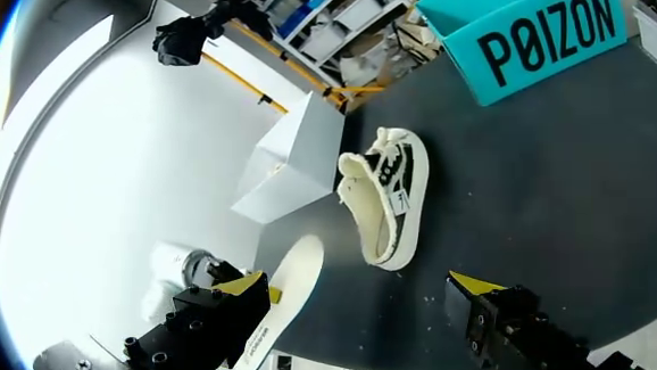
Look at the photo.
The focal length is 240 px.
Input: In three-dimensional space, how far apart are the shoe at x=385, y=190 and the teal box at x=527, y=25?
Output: 13.7 inches
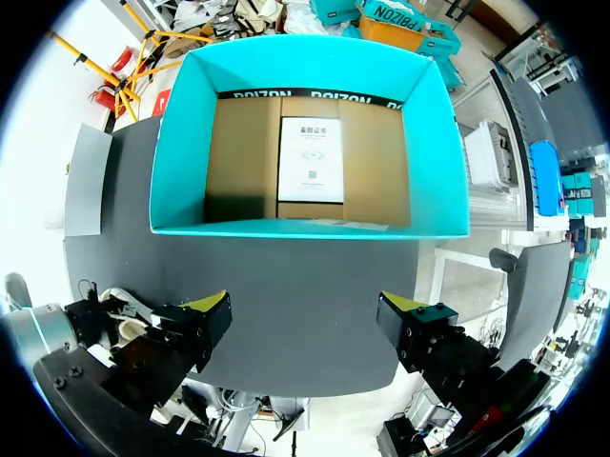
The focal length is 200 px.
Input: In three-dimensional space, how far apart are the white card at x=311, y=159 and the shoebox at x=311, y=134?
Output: 2.0 inches
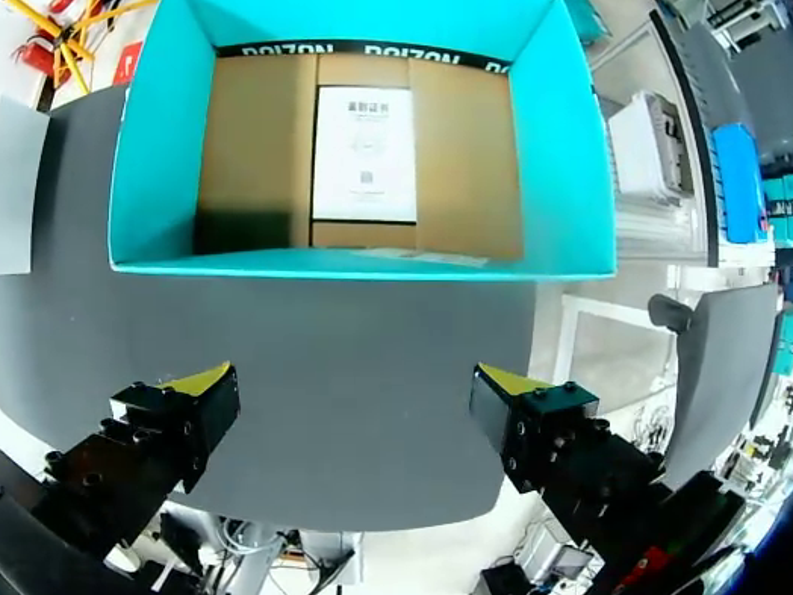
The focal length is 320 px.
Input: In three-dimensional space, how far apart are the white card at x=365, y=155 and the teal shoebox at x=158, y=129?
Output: 8.8 inches
